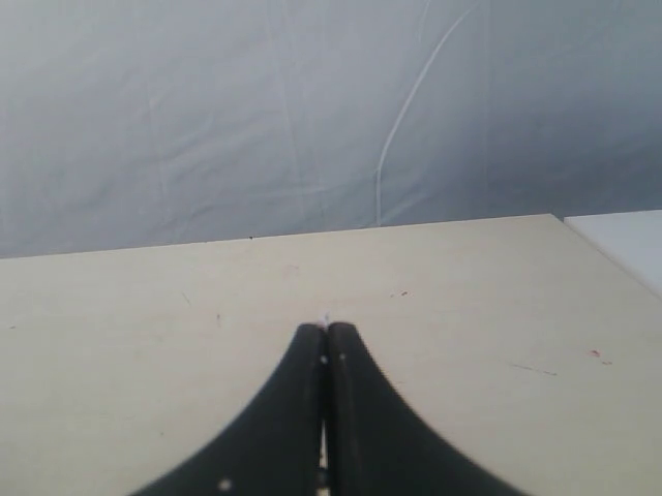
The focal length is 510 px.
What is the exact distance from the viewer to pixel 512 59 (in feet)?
2.543

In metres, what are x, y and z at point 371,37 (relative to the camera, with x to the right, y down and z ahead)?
(0.062, -0.280, 0.756)

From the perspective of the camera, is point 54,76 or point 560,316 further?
point 54,76

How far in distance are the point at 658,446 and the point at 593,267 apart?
0.266 meters

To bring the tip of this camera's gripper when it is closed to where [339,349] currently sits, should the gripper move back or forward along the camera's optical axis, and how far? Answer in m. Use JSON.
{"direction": "back", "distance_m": 0.020}

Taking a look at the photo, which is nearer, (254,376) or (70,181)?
(254,376)

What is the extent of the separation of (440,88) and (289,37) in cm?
24.1

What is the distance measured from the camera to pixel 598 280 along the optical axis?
560 mm

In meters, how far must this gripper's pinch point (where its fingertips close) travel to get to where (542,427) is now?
0.323

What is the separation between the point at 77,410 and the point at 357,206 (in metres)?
0.537

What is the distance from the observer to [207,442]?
377 mm

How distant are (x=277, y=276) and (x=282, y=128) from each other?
294mm

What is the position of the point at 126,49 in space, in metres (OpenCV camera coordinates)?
(-0.295, -0.259, 0.748)

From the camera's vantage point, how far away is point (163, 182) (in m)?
0.821

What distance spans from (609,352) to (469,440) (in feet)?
0.562

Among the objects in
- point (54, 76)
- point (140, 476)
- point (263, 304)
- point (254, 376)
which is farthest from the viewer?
point (54, 76)

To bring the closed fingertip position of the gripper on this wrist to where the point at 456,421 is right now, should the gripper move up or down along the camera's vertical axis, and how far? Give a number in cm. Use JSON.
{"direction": "down", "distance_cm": 11.4}

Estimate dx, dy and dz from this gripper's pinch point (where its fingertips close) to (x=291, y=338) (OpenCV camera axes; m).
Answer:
(-0.036, 0.075, 0.366)

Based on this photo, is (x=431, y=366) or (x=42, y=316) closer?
(x=431, y=366)

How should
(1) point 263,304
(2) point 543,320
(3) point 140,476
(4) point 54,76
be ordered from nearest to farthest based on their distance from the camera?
(3) point 140,476
(2) point 543,320
(1) point 263,304
(4) point 54,76

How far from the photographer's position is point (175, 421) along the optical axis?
1.307 feet

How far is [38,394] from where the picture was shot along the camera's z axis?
1.419 feet

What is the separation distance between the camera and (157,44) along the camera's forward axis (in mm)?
748

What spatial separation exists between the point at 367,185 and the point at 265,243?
234mm

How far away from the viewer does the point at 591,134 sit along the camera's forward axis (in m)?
0.824

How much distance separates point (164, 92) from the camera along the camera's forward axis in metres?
0.773

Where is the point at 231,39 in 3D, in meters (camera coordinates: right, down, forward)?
(-0.144, -0.274, 0.750)
